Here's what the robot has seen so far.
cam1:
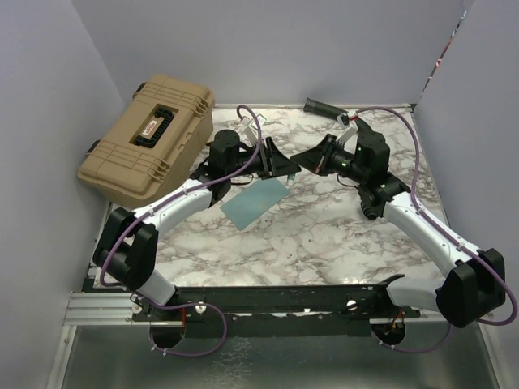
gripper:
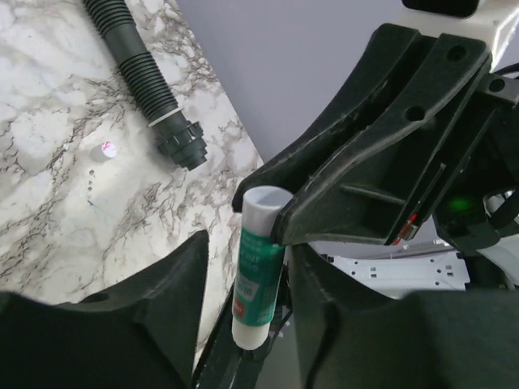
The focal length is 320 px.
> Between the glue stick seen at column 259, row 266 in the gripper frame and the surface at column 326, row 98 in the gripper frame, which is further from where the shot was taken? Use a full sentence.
Comparing how far the surface at column 326, row 98 in the gripper frame and the glue stick seen at column 259, row 266 in the gripper frame are from the camera, the farther is the surface at column 326, row 98 in the gripper frame.
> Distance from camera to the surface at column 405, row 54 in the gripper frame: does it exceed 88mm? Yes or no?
yes
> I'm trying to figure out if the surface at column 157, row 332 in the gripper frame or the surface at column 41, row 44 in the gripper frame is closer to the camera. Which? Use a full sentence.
Between the surface at column 41, row 44 in the gripper frame and the surface at column 157, row 332 in the gripper frame, the nearer to the camera turns out to be the surface at column 157, row 332 in the gripper frame.
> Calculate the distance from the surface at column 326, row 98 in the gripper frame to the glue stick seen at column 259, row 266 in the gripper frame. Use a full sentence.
The glue stick seen at column 259, row 266 in the gripper frame lies at a distance from the surface at column 326, row 98 in the gripper frame of about 578mm.
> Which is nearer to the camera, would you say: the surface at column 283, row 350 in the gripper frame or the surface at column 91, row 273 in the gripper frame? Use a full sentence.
When the surface at column 283, row 350 in the gripper frame and the surface at column 91, row 273 in the gripper frame are compared by distance to the camera, the closer is the surface at column 91, row 273 in the gripper frame.
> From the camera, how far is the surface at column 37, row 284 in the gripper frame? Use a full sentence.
The surface at column 37, row 284 in the gripper frame has a depth from the camera of 287mm.
